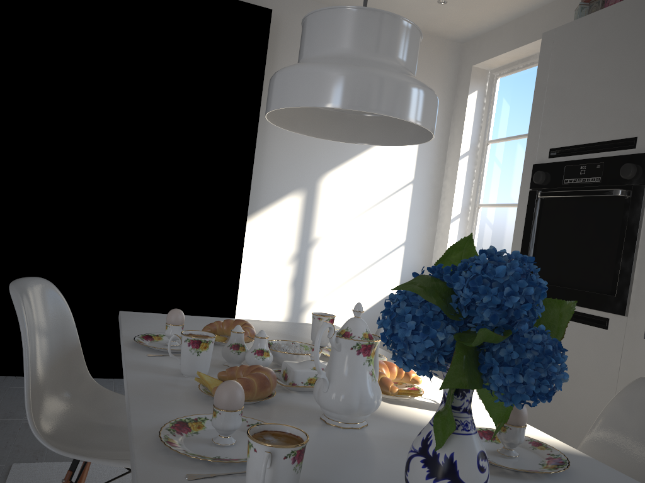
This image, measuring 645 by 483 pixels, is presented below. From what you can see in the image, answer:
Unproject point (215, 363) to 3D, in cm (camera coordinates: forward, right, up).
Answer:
(137, -26, -25)

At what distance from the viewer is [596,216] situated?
7.39ft

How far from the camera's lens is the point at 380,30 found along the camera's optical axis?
1101 millimetres

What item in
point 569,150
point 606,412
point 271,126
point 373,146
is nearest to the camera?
point 606,412

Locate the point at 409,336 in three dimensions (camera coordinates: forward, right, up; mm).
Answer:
(687, 107, -90)

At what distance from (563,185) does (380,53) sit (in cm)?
161

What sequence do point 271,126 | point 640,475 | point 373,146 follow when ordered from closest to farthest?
point 640,475 < point 271,126 < point 373,146

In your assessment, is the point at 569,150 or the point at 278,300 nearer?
the point at 569,150

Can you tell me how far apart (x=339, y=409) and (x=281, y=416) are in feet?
0.39

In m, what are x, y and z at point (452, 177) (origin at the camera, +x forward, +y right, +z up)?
(4.14, 0.96, 0.64)

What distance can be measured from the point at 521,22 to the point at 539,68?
1.15m

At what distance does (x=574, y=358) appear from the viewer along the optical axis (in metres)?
2.28

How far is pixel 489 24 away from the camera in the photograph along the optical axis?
3781mm

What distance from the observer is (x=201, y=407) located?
1.04 metres

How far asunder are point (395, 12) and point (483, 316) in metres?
3.60

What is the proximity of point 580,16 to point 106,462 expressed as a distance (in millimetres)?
2608

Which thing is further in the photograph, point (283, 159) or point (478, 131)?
point (478, 131)

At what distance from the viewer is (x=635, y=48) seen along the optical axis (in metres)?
2.16

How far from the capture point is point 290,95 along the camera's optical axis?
1.10m

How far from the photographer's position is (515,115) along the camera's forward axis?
12.6ft

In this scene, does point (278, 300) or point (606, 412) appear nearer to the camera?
point (606, 412)

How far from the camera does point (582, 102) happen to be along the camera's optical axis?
7.80ft

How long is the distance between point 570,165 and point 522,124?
1499 millimetres
